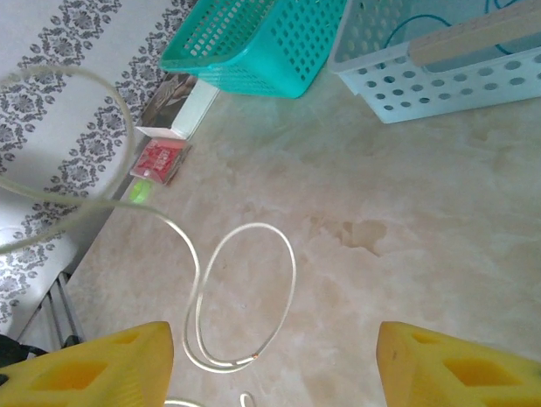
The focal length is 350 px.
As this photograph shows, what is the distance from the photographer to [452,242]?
22.2 centimetres

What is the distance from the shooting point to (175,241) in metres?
0.447

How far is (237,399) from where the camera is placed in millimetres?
271

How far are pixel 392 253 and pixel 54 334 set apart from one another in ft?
1.849

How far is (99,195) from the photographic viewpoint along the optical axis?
2.253ft

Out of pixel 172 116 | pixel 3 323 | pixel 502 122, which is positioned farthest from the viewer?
pixel 3 323

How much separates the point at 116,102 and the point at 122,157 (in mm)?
105

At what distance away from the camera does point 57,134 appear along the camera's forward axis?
622 mm

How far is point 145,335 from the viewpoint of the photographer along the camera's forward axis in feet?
0.262

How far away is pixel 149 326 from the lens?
85mm

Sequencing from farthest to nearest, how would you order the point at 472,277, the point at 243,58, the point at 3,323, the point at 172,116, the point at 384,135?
1. the point at 3,323
2. the point at 172,116
3. the point at 243,58
4. the point at 384,135
5. the point at 472,277

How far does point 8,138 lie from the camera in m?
0.581

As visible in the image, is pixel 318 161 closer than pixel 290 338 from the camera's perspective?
No

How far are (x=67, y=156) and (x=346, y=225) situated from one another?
575mm

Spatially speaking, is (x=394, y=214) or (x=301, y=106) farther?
(x=301, y=106)

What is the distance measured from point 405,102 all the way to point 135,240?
0.423m

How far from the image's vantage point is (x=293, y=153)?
1.226ft

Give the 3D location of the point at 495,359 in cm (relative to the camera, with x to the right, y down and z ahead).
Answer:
(4.6, 3.2, 6.8)

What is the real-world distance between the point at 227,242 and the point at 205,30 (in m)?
0.347

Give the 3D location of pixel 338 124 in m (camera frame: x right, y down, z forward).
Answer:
(0.069, -0.079, 0.347)

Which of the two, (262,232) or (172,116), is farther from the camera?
(172,116)

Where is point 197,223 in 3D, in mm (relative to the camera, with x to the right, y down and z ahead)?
(-92, 25, 432)

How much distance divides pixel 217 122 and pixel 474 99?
37.1 centimetres
